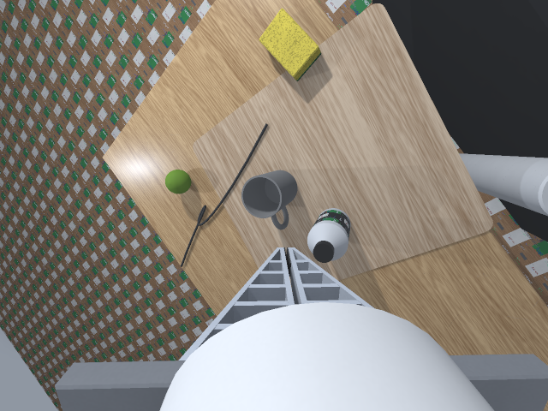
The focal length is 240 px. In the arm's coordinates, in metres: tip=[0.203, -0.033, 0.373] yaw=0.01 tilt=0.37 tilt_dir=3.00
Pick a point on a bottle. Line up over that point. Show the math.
Bottle: pixel (330, 235)
Spot straight below the gripper: (340, 176)
Gap right in the image ≈ 0.000 m
Gap up in the image ≈ -0.077 m
Image right, in the arm's axes = (cos(yaw), sin(yaw)) = (cos(0.01), sin(0.01)) = (1.000, 0.010)
Image up, in the arm's axes = (-sin(yaw), cos(yaw)) = (-0.010, 1.000)
Move = gap right * image right + gap up * image up = 0.000 * (1.000, 0.010) + (-0.077) * (-0.010, 1.000) = (0.001, -0.077) m
Goal = tip + move = (0.203, -0.033) + (0.001, -0.077) = (0.204, -0.110) m
Distance to move = sqrt(0.001^2 + (-0.077)^2) = 0.077 m
Lined up already (within 0.02 m)? 0.077 >= 0.02, so no
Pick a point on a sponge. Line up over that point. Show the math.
Sponge: pixel (290, 44)
Spot straight below the gripper: (340, 176)
Gap right in the image ≈ -0.095 m
Gap up in the image ≈ 0.225 m
Image right, in the arm's axes = (cos(yaw), sin(yaw)) = (cos(0.01), sin(0.01)) = (1.000, 0.010)
Image up, in the arm's axes = (-sin(yaw), cos(yaw)) = (-0.010, 1.000)
Move = gap right * image right + gap up * image up = -0.095 * (1.000, 0.010) + 0.225 * (-0.010, 1.000) = (-0.097, 0.224) m
Goal = tip + move = (0.203, -0.033) + (-0.097, 0.224) = (0.106, 0.191) m
Distance to move = sqrt((-0.097)^2 + 0.224^2) = 0.244 m
Lined up already (within 0.02 m)? 0.244 >= 0.02, so no
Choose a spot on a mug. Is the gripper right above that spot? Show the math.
Mug: pixel (268, 196)
Spot straight below the gripper: (340, 176)
Gap right in the image ≈ -0.145 m
Gap up in the image ≈ -0.049 m
Image right, in the arm's axes = (cos(yaw), sin(yaw)) = (cos(0.01), sin(0.01)) = (1.000, 0.010)
Image up, in the arm's axes = (-sin(yaw), cos(yaw)) = (-0.010, 1.000)
Move = gap right * image right + gap up * image up = -0.145 * (1.000, 0.010) + (-0.049) * (-0.010, 1.000) = (-0.145, -0.050) m
Goal = tip + move = (0.203, -0.033) + (-0.145, -0.050) = (0.058, -0.083) m
Distance to move = sqrt((-0.145)^2 + (-0.050)^2) = 0.153 m
Lined up (within 0.02 m)? 0.153 >= 0.02, so no
